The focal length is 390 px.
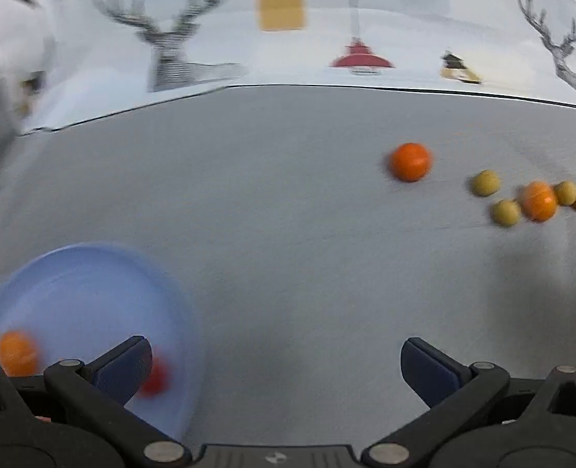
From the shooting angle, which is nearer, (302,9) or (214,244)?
(214,244)

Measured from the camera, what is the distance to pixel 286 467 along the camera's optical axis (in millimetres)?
56

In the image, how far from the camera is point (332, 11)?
0.453 meters

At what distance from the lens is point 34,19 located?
0.376 metres

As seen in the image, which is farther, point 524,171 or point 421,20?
point 421,20

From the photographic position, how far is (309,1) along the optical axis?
443mm

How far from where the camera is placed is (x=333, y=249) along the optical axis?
30.5cm

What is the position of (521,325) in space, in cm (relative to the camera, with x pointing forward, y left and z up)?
(26.0, -18.8, -7.1)

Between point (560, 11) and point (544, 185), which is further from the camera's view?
point (560, 11)

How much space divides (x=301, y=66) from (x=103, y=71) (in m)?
0.274

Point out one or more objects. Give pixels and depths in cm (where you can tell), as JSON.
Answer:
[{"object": "bed", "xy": [290, 264], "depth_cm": 29.8}, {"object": "orange fruit", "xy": [16, 351], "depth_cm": 21.6}, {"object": "blue plate", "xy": [84, 280], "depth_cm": 27.6}, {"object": "red fruit", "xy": [156, 377]}]

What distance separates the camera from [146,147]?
1.241 ft

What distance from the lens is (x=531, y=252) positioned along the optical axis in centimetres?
29.9

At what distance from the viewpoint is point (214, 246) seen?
1.011ft

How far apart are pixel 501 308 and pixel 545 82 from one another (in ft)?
1.368

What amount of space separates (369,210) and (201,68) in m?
0.298

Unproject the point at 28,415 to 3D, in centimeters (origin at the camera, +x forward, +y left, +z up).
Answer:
(6.0, 5.5, -3.8)

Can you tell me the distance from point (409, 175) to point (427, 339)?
15.3 cm
